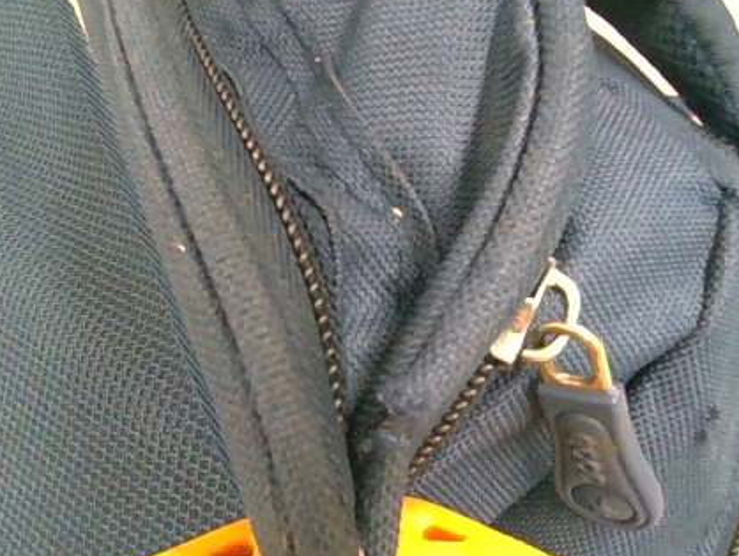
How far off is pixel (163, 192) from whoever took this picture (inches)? 2.9 inches
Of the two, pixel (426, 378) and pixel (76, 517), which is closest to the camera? pixel (426, 378)
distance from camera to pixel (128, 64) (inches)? 3.1 inches
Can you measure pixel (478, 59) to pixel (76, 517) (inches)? 4.1 inches
